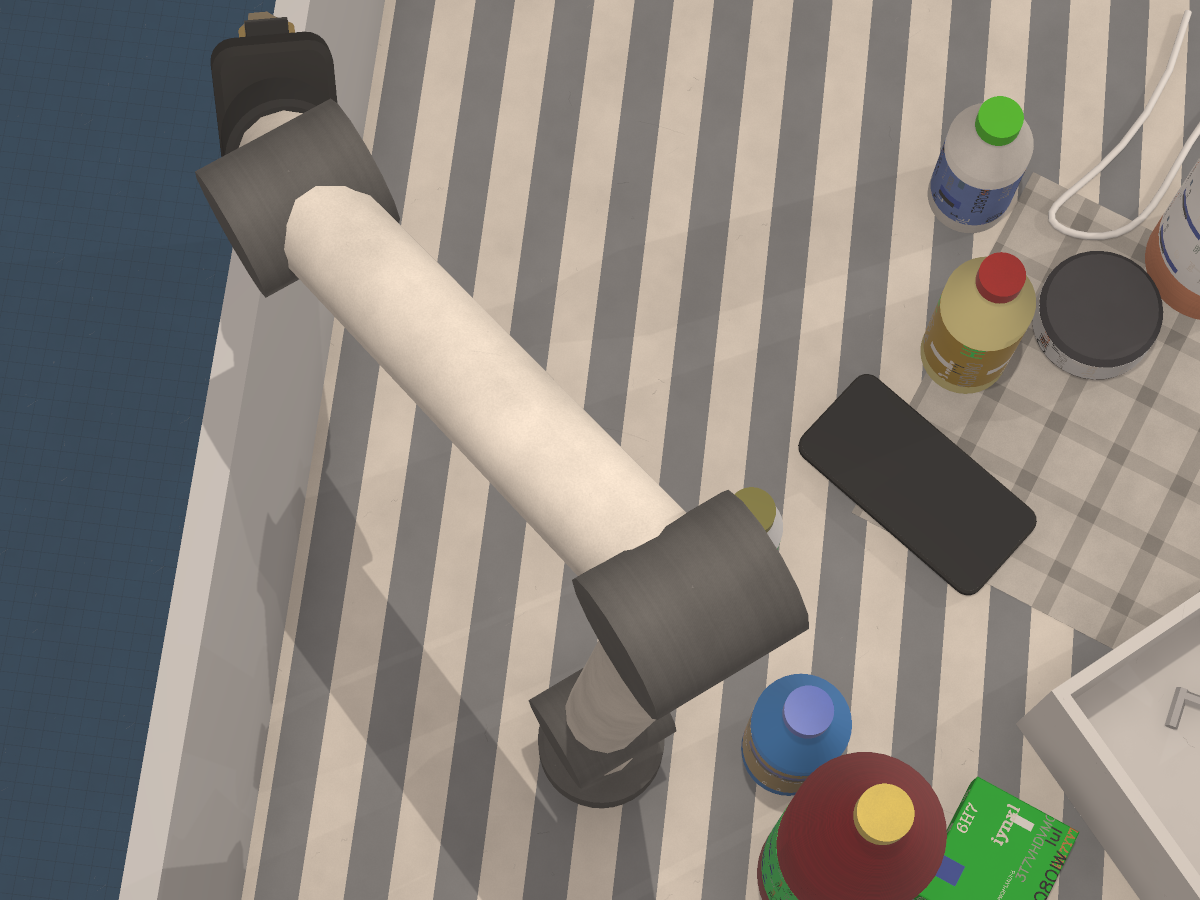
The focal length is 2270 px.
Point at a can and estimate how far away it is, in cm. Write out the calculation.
Pixel: (1097, 315)
Opposite edges: (1061, 368), (1132, 261)
Apparent size = sqrt((1132 - 1061)^2 + (368 - 261)^2) = 128 px
Actual size: about 8.9 cm
Distance = focal length * actual size / apparent size = 2270 * 8.9 / 128 = 157.8 cm
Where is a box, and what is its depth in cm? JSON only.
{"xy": [999, 849], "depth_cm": 145.4}
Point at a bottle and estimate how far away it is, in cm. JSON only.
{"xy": [855, 834], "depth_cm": 119.8}
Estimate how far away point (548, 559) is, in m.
1.535
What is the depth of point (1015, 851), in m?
1.454
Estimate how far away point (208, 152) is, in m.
2.324
